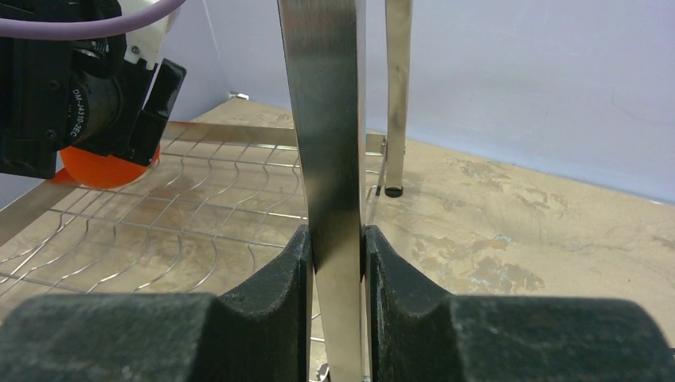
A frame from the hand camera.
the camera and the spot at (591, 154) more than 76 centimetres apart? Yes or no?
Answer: No.
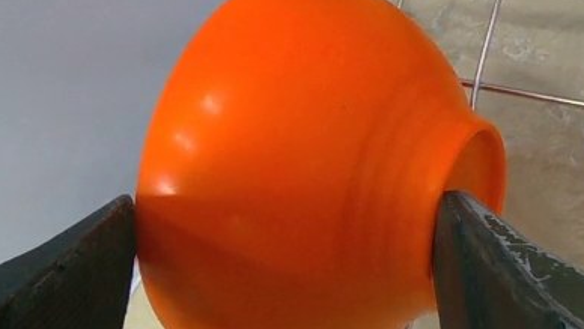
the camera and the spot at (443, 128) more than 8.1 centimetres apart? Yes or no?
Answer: Yes.
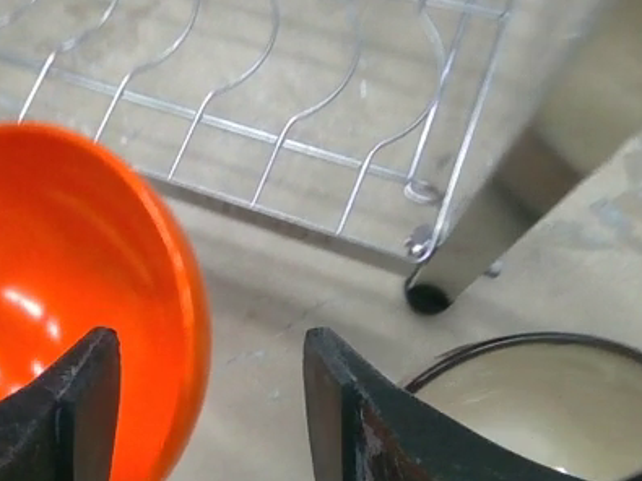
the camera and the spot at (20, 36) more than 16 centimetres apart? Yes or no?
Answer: Yes.
